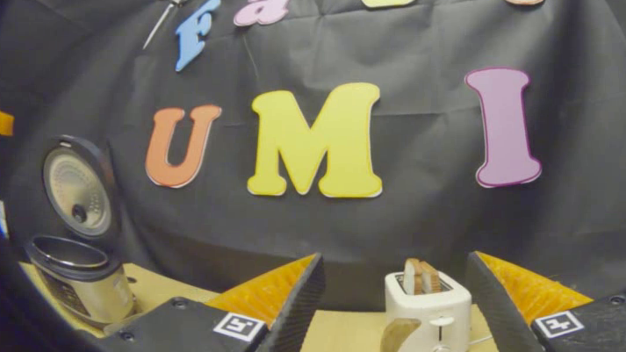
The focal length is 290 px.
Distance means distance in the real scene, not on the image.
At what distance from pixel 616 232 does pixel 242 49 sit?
127.0 centimetres

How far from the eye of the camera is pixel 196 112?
87.2cm

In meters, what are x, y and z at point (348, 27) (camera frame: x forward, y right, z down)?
(0.728, 0.083, -0.499)

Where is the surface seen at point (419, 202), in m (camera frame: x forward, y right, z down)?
(0.589, 0.231, 0.071)

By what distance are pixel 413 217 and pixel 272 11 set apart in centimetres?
89.1

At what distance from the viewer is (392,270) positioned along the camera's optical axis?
613mm

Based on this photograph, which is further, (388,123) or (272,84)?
(272,84)

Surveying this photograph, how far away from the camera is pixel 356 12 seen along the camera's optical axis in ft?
2.39

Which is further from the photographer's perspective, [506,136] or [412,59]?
[412,59]

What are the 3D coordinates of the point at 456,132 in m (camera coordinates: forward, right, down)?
(0.559, 0.319, -0.105)

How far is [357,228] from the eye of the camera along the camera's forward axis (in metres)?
0.64

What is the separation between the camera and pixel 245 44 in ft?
2.80

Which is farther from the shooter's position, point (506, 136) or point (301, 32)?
point (301, 32)

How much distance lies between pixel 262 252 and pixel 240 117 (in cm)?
43.5

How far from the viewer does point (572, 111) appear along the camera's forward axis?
0.44 m

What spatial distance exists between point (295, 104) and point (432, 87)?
14.40 inches

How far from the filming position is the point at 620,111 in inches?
13.92

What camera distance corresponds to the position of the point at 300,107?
0.74m

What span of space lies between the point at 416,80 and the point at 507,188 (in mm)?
374

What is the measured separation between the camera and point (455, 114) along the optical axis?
564 millimetres

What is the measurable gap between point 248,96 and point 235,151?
191mm
